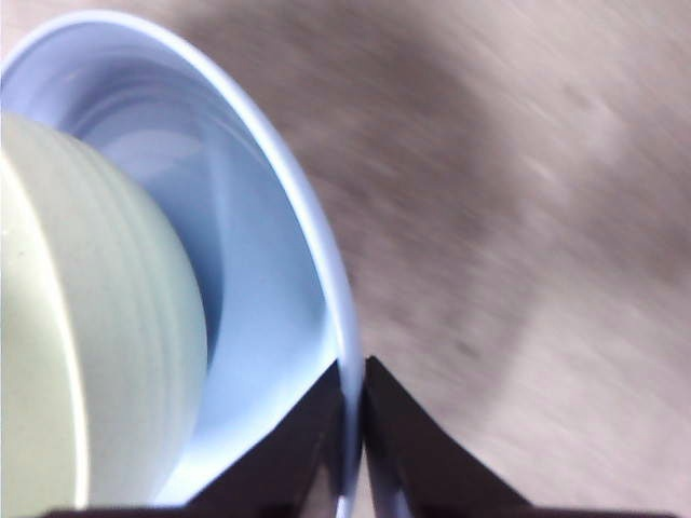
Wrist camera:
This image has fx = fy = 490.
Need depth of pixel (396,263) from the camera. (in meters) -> 0.165m
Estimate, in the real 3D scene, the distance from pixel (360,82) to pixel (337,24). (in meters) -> 0.022m
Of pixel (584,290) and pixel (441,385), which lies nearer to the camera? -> pixel (584,290)
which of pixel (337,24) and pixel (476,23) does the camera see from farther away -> pixel (337,24)
